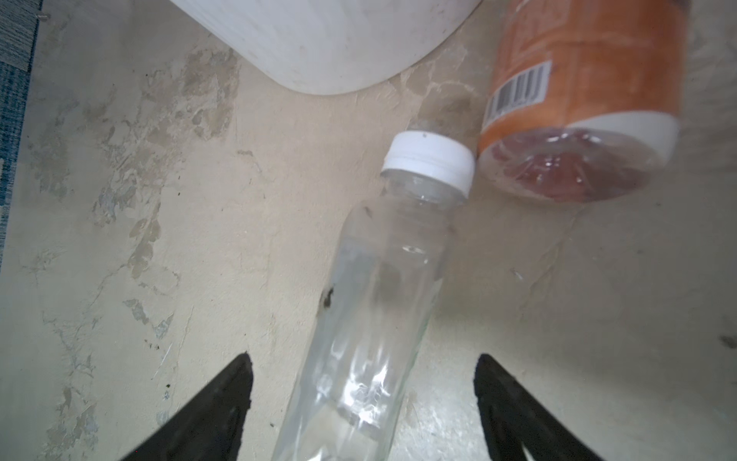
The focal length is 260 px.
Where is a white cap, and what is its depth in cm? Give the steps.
Pixel: (423, 152)
Edges: (390, 146), (473, 172)
Size in the image = sqrt((473 - 390)^2 + (172 - 146)^2) = 87 px
Real size: about 3.6 cm
Depth = focal length * real size / size in the image = 260 * 3.6 / 87 = 10.8 cm
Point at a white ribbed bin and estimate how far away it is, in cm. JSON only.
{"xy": [328, 47], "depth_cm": 13.0}
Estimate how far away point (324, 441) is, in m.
0.092
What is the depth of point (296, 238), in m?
0.183
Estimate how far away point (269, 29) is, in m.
0.120
